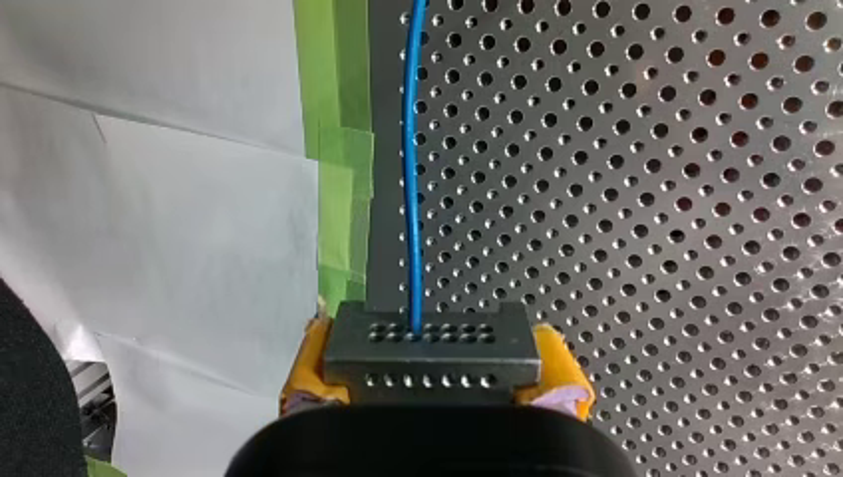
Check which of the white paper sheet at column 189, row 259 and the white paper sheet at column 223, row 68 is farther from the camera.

Comparing the white paper sheet at column 223, row 68 and the white paper sheet at column 189, row 259, the more distant object is the white paper sheet at column 189, row 259.

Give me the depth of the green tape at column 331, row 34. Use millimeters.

The green tape at column 331, row 34 has a depth from the camera of 374 mm.

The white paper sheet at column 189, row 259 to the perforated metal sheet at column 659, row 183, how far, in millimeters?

The white paper sheet at column 189, row 259 and the perforated metal sheet at column 659, row 183 are 377 mm apart.

